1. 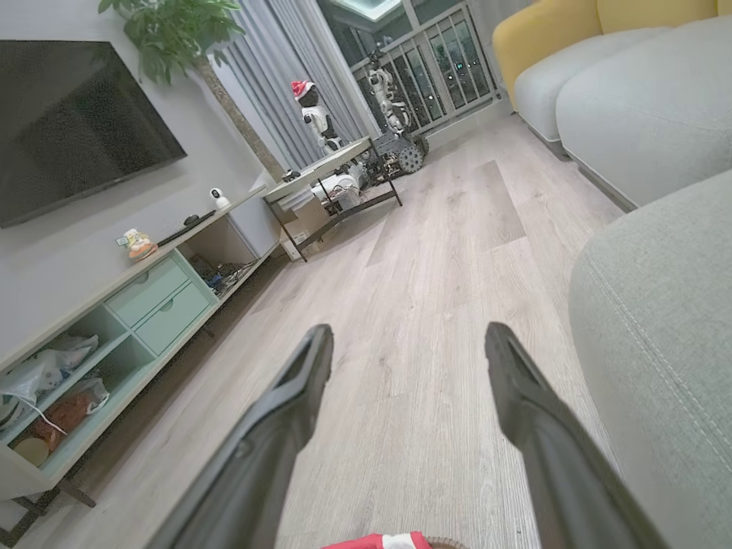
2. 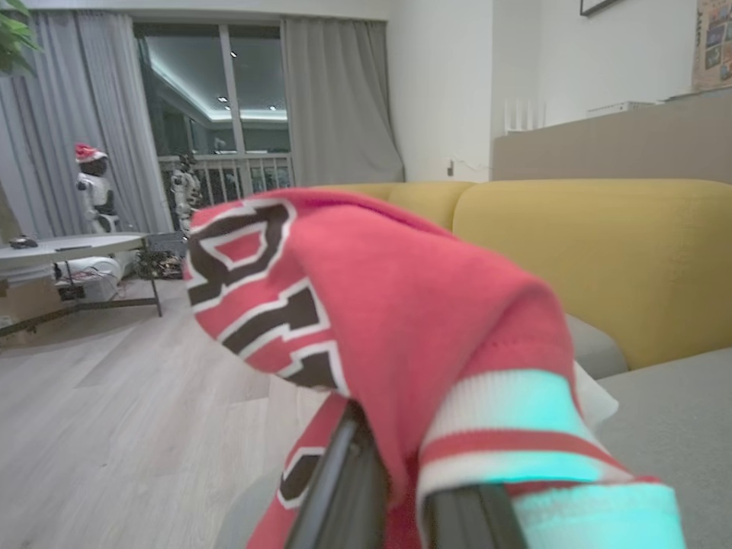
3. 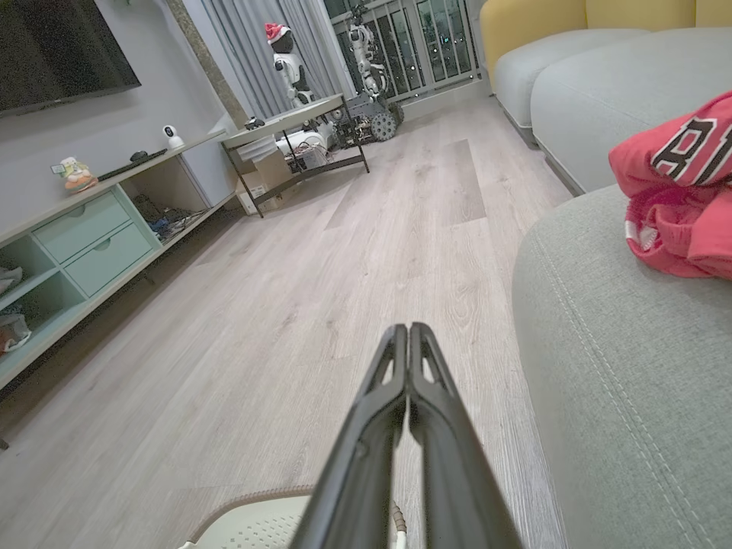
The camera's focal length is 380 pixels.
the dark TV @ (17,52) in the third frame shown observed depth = 1.78 m
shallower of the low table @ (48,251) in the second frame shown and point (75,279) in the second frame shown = The low table @ (48,251) in the second frame shown
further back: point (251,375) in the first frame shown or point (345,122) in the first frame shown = Point (345,122) in the first frame shown
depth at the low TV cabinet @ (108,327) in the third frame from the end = 1.62 m
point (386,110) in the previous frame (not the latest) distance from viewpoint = 3.71 m
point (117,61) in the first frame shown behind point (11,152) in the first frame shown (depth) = 0.65 m
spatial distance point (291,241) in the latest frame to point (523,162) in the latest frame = 1.13 m
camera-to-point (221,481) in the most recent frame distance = 0.79 m
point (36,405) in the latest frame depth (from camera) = 1.42 m
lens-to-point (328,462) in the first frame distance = 0.89 m
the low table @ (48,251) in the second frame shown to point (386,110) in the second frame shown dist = 2.86 m
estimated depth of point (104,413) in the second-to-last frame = 1.37 m
